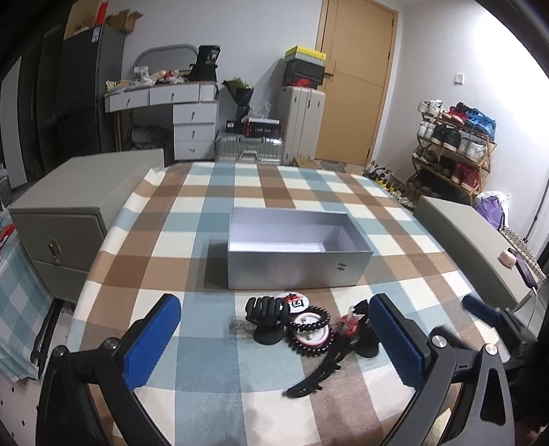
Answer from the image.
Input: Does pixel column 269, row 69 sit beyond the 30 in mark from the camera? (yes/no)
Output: Yes.
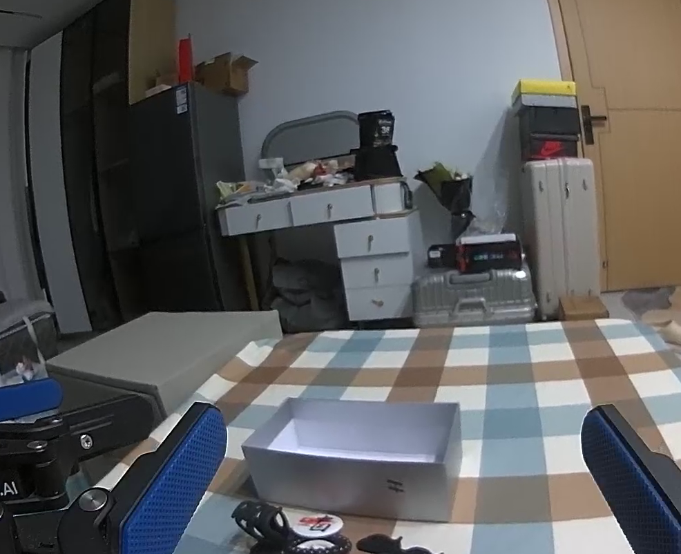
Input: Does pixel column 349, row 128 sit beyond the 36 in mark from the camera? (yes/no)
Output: Yes.
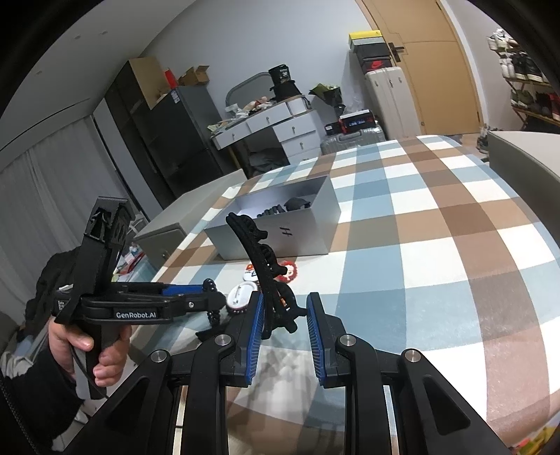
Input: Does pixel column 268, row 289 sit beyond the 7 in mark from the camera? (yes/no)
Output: No.
